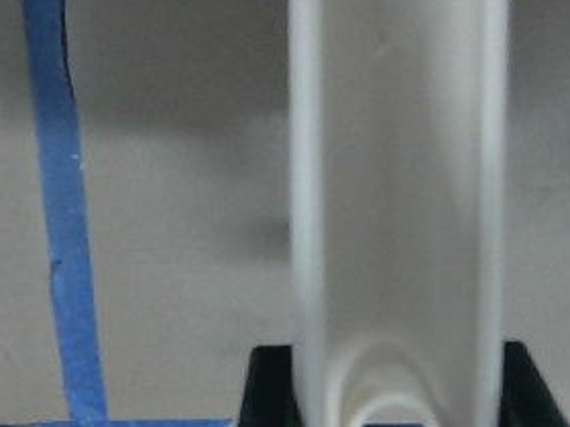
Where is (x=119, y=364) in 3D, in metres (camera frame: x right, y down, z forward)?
(-0.042, 0.039, 0.245)

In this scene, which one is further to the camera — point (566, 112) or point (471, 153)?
point (566, 112)

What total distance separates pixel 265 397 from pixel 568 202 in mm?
118

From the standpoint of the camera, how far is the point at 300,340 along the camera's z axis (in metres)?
0.155

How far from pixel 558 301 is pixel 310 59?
110 millimetres

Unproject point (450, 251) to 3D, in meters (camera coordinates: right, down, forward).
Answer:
(0.029, 0.007, 0.164)

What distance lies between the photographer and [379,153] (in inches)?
6.58

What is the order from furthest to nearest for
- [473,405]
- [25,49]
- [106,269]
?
[106,269] → [25,49] → [473,405]

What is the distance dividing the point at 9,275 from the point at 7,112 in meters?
0.042

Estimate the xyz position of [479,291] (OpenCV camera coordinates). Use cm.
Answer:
(3.2, 1.3, 15.7)

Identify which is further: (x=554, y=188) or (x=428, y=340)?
(x=554, y=188)

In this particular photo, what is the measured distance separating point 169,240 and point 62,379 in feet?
0.160

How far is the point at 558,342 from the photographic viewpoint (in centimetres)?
24.2

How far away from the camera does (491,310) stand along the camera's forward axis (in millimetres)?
154

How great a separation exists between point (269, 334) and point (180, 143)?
0.055m

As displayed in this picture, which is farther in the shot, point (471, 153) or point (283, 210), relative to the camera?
point (283, 210)

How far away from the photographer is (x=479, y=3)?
159 millimetres

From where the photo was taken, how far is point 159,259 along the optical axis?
23.4 cm

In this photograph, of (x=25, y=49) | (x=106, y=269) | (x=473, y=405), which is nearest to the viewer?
(x=473, y=405)

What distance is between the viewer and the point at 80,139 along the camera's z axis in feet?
0.727

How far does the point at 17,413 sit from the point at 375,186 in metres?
0.133

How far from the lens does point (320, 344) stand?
158 mm

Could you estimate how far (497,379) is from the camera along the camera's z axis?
0.144 metres
